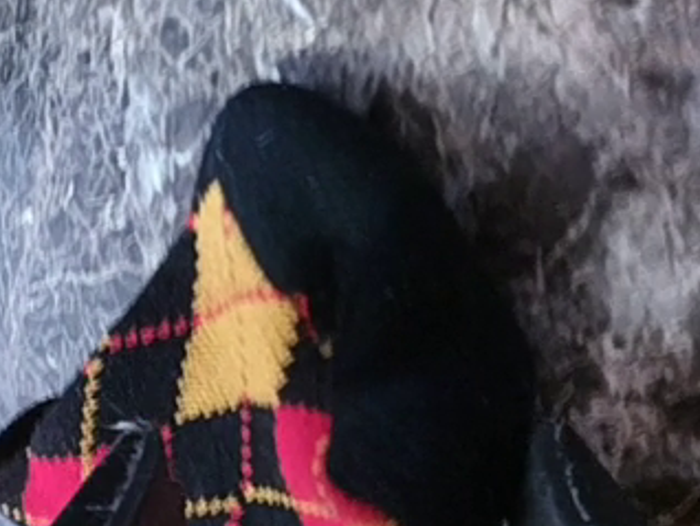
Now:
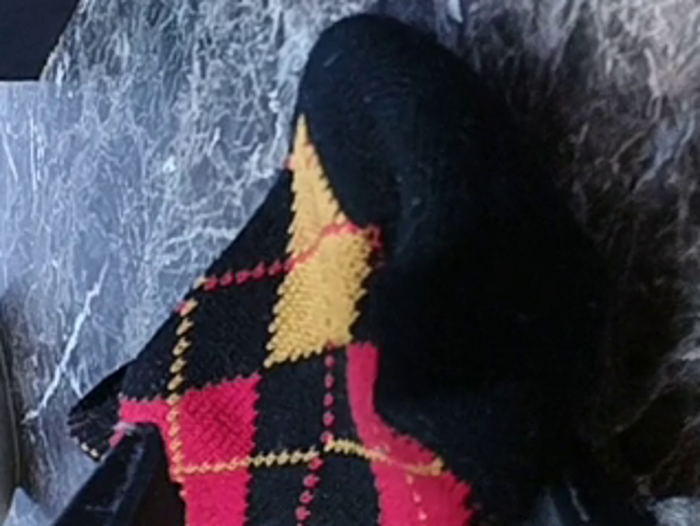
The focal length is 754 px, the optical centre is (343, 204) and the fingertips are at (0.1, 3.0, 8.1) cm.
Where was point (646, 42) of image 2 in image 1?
[433, 111]
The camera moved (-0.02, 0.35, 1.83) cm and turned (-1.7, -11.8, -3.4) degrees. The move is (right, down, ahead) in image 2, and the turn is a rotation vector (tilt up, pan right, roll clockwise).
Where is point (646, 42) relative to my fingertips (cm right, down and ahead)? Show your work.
Match in image 1: (433, 111)
Lens distortion: too large to triangulate
Depth ≈ 7.7 cm
Right of the camera ≈ 3.3 cm
Down from the camera ≈ -1.8 cm
Offset = (right, down, depth) - fingertips = (3.3, -1.8, 7.7) - (0.1, 3.0, 8.1) = (3.2, -4.8, -0.4) cm
Between the fingers? no
